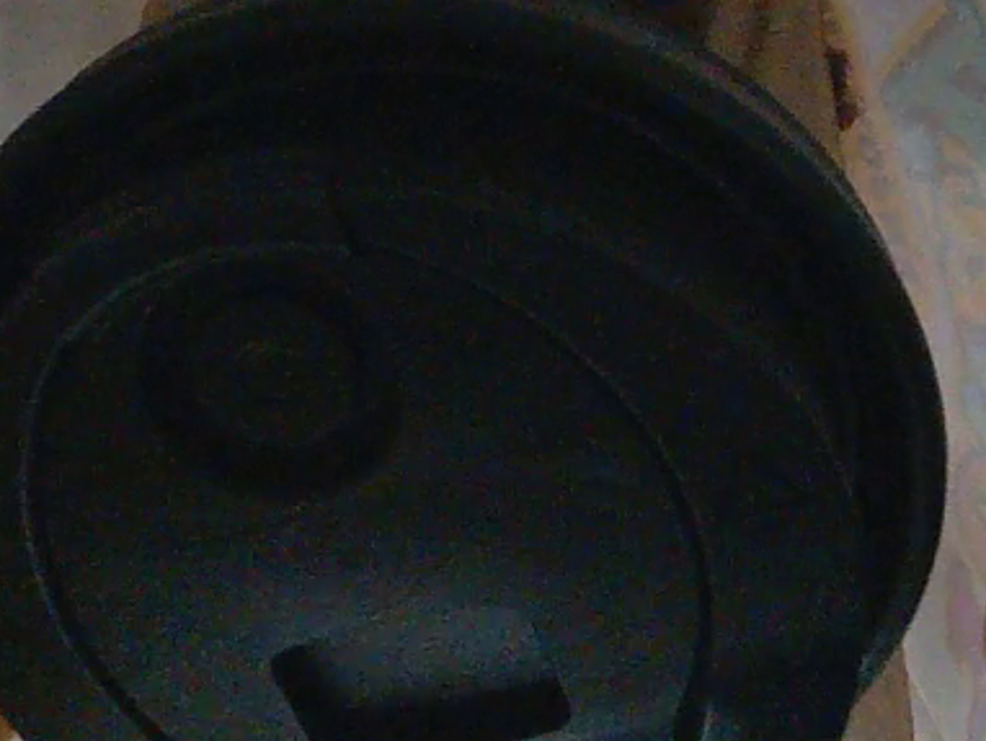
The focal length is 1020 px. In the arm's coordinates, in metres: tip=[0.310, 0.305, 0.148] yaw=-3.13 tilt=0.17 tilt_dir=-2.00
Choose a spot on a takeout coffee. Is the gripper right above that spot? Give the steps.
Takeout coffee: at (424, 450)
Spot straight below the gripper: (505, 603)
Gap right in the image ≈ -0.007 m
Gap up in the image ≈ 0.021 m
Image right, in the arm's axes = (cos(yaw), sin(yaw)) = (cos(-3.13), sin(-3.13)) = (-1.000, -0.012)
Image up, in the arm's axes = (-sin(yaw), cos(yaw)) = (0.012, -1.000)
Move = gap right × image right + gap up × image up = -0.007 × (-1.000, -0.012) + 0.021 × (0.012, -1.000) = (0.007, -0.021) m
New position = tip + move = (0.310, 0.305) + (0.007, -0.021) = (0.317, 0.284) m
Distance to move = √(0.007² + (-0.021)²) = 0.022 m
Lined up (within 0.02 m)? 0.022 ≥ 0.02, so no
